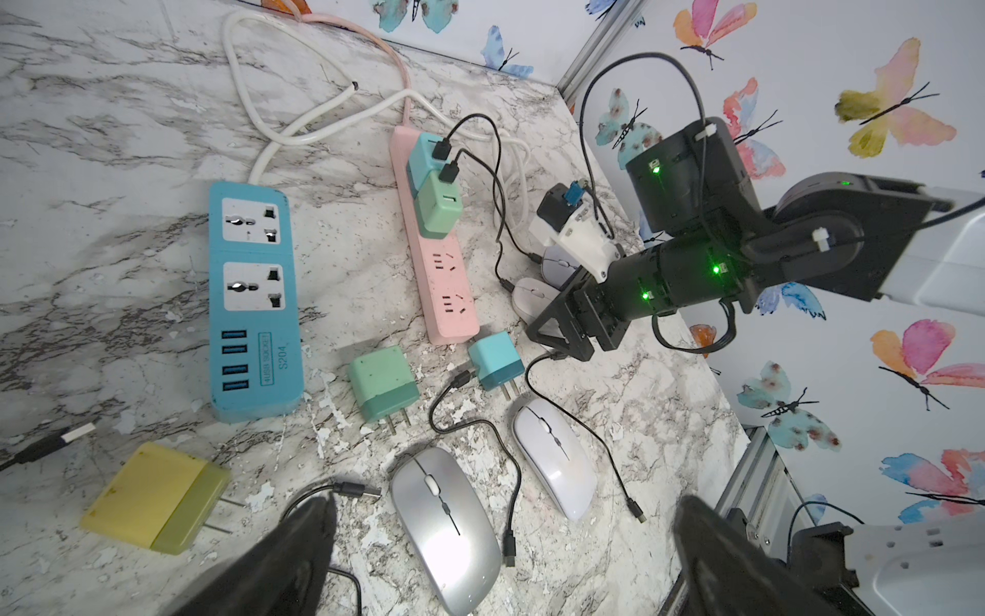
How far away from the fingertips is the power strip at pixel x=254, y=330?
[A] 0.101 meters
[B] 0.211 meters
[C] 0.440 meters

B

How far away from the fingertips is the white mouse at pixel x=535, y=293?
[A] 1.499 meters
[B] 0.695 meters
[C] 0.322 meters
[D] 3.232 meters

C

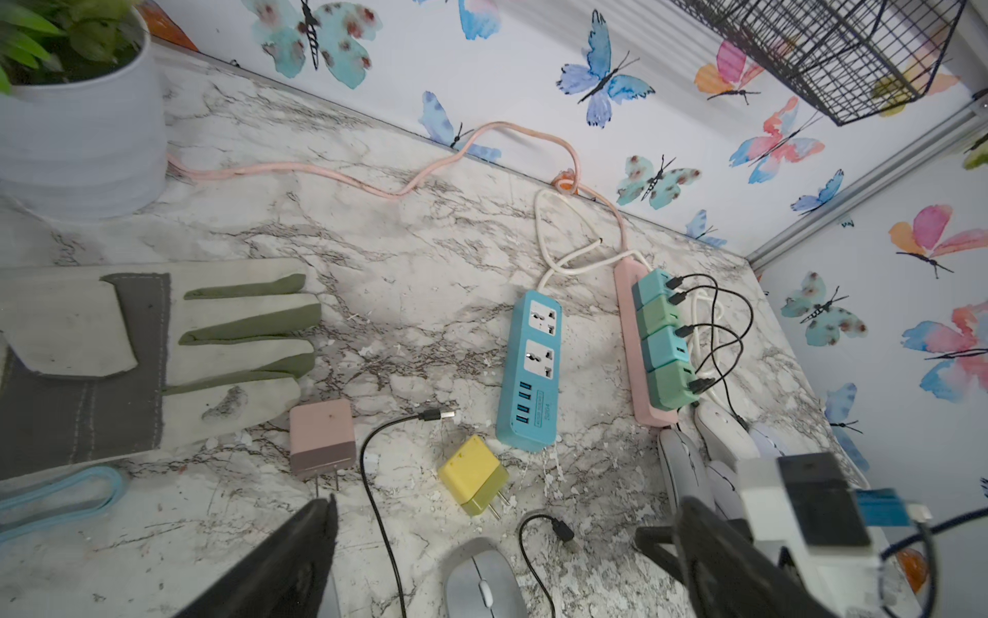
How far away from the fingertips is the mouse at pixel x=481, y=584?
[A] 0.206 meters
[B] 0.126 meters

A

